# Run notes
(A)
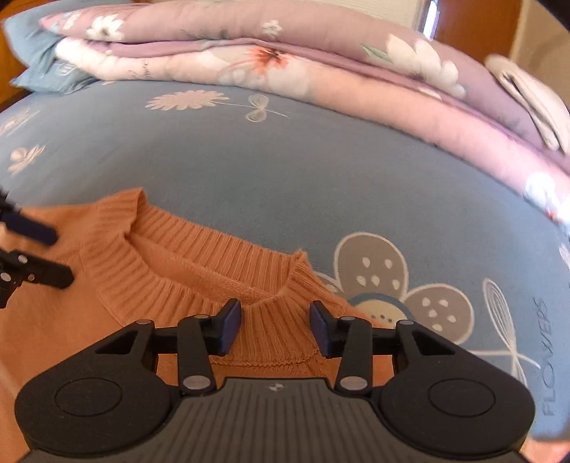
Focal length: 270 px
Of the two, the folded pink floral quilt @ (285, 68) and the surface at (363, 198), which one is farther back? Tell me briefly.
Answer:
I'd go with the folded pink floral quilt @ (285, 68).
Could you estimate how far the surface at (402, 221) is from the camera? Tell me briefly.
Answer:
It's about 28.5 centimeters away.
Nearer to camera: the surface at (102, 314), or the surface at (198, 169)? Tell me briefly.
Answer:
Going with the surface at (102, 314).
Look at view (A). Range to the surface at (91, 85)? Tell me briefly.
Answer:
It's roughly 54.2 centimeters from the lens.
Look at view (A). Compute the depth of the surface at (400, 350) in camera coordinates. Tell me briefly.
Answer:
I'd estimate 7.4 centimeters.
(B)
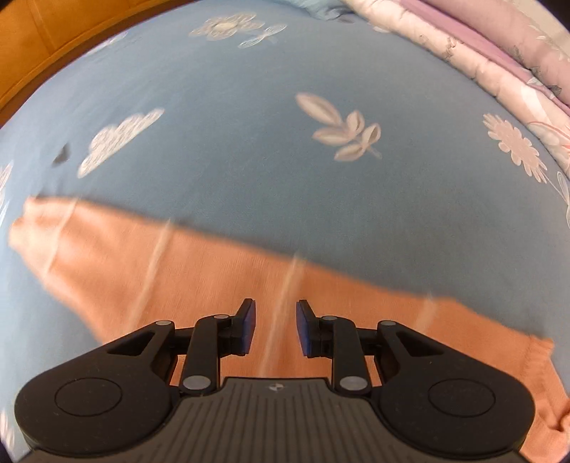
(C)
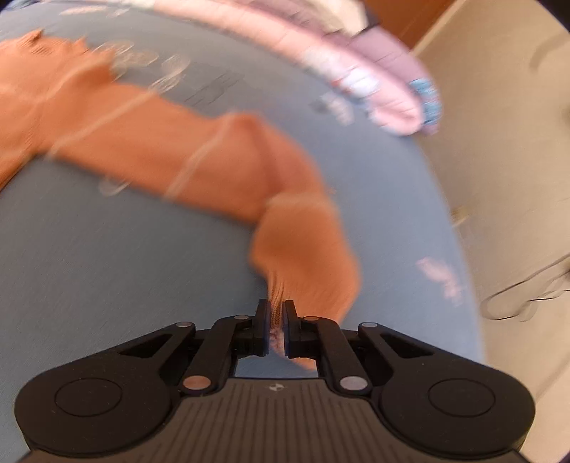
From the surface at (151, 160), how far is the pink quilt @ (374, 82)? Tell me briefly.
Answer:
It comes to 60.2 centimeters.
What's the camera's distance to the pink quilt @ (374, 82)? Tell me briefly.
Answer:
55.3 centimeters or so.
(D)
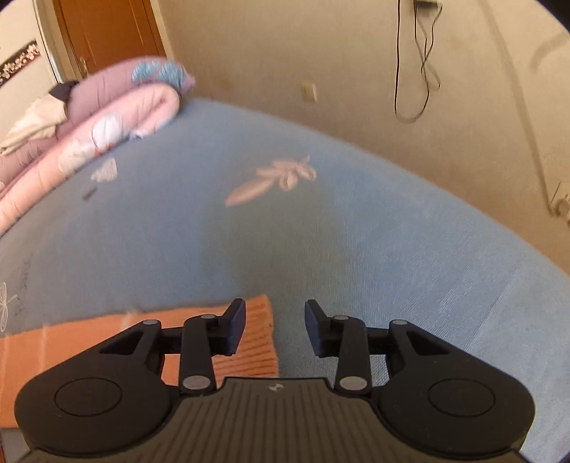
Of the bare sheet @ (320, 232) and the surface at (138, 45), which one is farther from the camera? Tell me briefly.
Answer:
The surface at (138, 45) lies farther out.
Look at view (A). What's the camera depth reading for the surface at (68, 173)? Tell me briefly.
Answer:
Close to 28.7 centimeters.
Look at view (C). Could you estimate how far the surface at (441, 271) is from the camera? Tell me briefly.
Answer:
Maybe 36.6 centimeters.
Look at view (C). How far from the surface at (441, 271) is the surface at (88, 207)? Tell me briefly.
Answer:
Best guess: 45.8 centimeters.
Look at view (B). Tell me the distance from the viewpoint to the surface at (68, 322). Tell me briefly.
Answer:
It's 19.7 centimeters away.
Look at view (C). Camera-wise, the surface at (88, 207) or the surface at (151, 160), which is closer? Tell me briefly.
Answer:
I'd say the surface at (88, 207).
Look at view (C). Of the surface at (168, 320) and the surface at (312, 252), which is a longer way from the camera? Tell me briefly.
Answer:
Farther: the surface at (312, 252)
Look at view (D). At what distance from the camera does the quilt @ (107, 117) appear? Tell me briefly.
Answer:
About 50.4 centimeters from the camera.
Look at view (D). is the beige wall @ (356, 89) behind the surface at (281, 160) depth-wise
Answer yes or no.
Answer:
Yes
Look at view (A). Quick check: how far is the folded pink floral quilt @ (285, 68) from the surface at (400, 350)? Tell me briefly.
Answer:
Looks like 49.6 centimeters.
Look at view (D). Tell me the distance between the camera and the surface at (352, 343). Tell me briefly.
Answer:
Maybe 7.9 centimeters.
